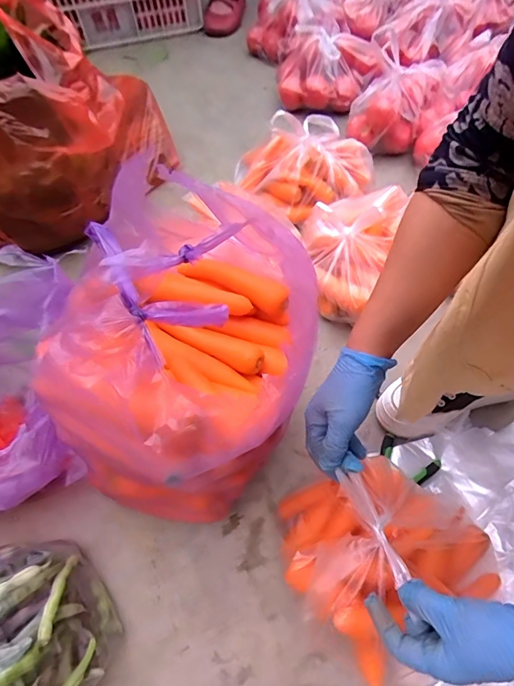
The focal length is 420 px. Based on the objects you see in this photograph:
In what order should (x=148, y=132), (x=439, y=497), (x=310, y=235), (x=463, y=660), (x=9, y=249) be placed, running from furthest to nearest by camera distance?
(x=148, y=132) > (x=310, y=235) > (x=9, y=249) > (x=439, y=497) > (x=463, y=660)

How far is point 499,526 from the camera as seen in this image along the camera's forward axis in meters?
0.49

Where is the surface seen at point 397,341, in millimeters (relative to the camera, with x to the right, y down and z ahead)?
(142, 1, 404)

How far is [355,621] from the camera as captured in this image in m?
0.38

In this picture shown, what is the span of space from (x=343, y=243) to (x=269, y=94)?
1.860ft

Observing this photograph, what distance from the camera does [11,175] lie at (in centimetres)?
68.6

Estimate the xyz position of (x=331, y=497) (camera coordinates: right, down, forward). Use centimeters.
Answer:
(9.2, 18.9, 48.7)

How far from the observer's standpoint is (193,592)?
0.51 m

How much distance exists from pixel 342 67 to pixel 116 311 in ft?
2.98

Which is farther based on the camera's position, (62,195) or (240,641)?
(62,195)

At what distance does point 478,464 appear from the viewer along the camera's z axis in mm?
548

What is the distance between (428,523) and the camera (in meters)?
0.44

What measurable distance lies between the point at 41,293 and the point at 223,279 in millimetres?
245

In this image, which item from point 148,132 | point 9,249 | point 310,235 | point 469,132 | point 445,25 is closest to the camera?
point 469,132

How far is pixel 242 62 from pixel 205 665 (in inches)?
49.09

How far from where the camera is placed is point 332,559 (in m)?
0.40

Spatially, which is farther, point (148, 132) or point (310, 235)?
point (148, 132)

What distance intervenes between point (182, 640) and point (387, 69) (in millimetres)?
1099

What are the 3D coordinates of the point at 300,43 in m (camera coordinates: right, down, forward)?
(0.104, -0.649, 0.970)

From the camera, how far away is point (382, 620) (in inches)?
13.00

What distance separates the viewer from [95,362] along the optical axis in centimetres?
33.8

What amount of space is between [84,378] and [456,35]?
115.9 centimetres

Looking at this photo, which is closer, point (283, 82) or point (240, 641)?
point (240, 641)
